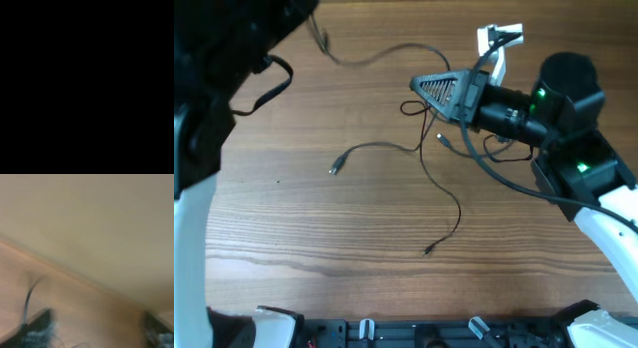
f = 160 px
> Which one is more distant from the lens: point (156,181) or point (68,241)?
(A) point (156,181)
(B) point (68,241)
(B) point (68,241)
> Which one is more distant from the lens: point (49,184) or point (58,269)?
(A) point (49,184)
(B) point (58,269)
(B) point (58,269)
> Length of the straight line joining point (68,241) and point (61,225)?
(A) 146 mm
(B) 77 mm
(C) 41 mm
(B) 77 mm
> distance from camera to point (127,218)?
(A) 212 mm
(B) 322 mm
(C) 139 mm
(D) 490 mm
(D) 490 mm
> camera to point (11,322) distance pls
(A) 521 mm
(B) 261 mm
(A) 521 mm
> Distance, point (156,181) to point (127,218)?
(A) 130 mm
(B) 239 mm
(A) 130 mm
> Report the depth value at point (61,225).
(A) 280 mm
(B) 541 mm
(B) 541 mm
> Using depth, how far is point (49,184) from point (11,322)?
(A) 1622 mm
(B) 440 mm
(C) 845 mm
(D) 229 mm
(B) 440 mm
